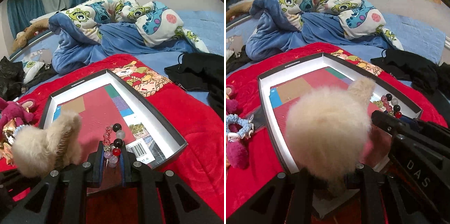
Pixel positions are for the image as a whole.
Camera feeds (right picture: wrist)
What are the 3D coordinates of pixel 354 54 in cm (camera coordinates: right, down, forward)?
(8.0, -27.4, 44.4)

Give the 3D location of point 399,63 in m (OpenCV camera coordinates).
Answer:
(0.259, -0.208, 0.354)

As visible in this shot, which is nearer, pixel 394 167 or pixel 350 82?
pixel 394 167

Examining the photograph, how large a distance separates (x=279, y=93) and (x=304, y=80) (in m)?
0.068

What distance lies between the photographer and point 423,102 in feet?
0.627

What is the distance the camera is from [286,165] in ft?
0.299

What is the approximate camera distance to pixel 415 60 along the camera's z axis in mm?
306

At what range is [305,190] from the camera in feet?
0.153

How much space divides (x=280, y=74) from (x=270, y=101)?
9.7cm

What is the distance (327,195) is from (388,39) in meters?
0.958

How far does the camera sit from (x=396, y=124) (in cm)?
9.2

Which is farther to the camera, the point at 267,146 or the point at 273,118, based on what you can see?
the point at 273,118

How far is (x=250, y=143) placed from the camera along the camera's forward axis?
4.80 inches

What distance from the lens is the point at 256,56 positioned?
41.5 cm

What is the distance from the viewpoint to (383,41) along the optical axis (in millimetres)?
665

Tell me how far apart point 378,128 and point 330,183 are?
0.372ft

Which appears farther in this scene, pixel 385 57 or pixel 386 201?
pixel 385 57
